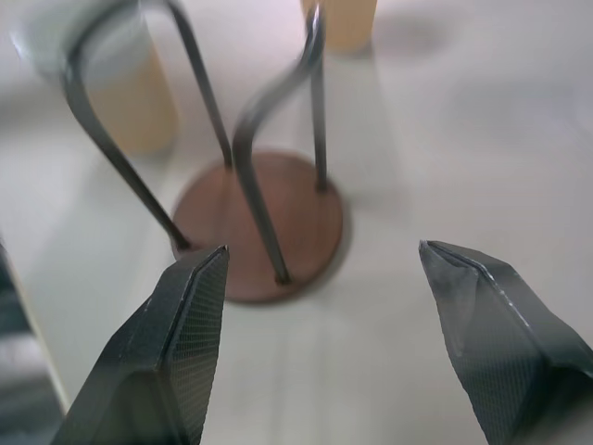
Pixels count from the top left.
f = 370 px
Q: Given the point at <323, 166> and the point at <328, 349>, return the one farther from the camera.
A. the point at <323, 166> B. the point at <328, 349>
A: A. the point at <323, 166>
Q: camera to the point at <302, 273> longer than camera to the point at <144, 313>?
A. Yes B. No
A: A. Yes
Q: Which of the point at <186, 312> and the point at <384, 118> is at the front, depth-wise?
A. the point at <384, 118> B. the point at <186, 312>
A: B. the point at <186, 312>
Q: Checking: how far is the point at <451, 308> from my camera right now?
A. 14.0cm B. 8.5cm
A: B. 8.5cm
